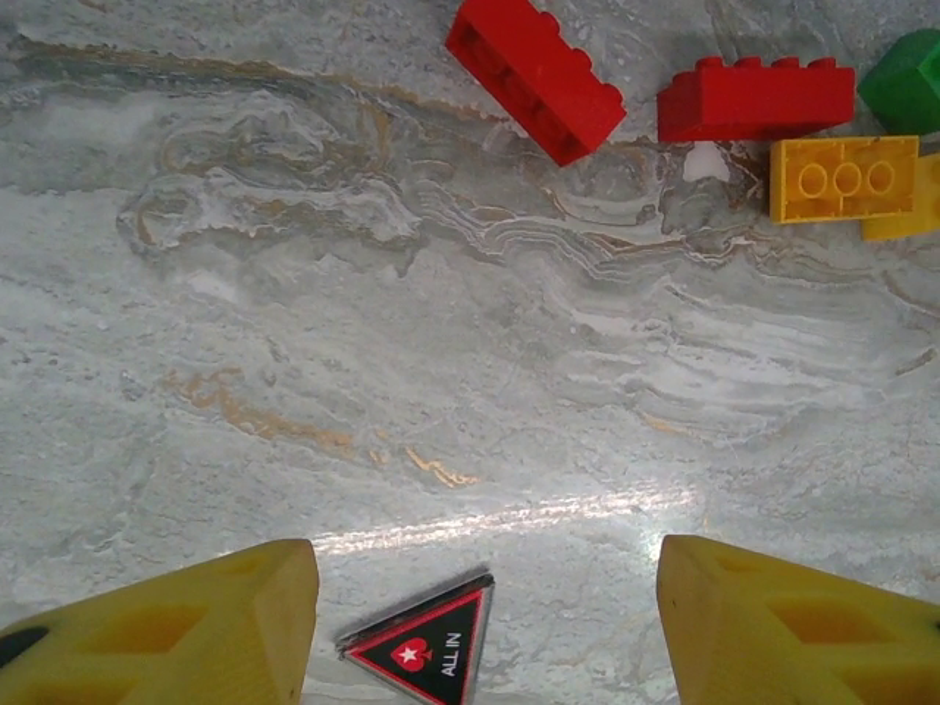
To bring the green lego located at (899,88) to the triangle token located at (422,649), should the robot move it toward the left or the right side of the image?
left

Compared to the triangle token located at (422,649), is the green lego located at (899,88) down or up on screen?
up

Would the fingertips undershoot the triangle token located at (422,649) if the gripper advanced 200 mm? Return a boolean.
false

